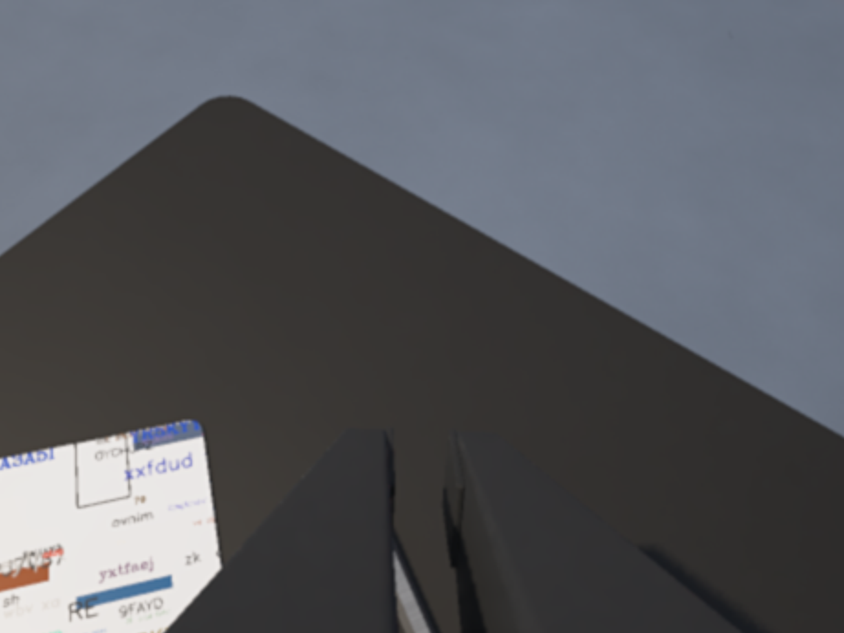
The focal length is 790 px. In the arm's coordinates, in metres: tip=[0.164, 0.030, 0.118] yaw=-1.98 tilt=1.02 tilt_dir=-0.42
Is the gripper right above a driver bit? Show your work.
Driver bit: at (418, 626)
Going straight down, the gripper lands at: (396, 573)
Gap right in the image ~ 0.004 m
Gap up in the image ~ -0.012 m
Image right, in the arm's axes = (cos(yaw), sin(yaw)) = (cos(-1.98), sin(-1.98)) = (-0.398, -0.917)
Image up, in the arm's axes = (-sin(yaw), cos(yaw)) = (0.917, -0.398)
Move = gap right * image right + gap up * image up = 0.004 * (-0.398, -0.917) + (-0.012) * (0.917, -0.398) = (-0.013, 0.001) m
New position = tip + move = (0.164, 0.030) + (-0.013, 0.001) = (0.151, 0.031) m
Distance to move = sqrt((-0.013)**2 + 0.001**2) = 0.013 m
Lined up (within 0.02 m)? 0.013 < 0.02, so yes
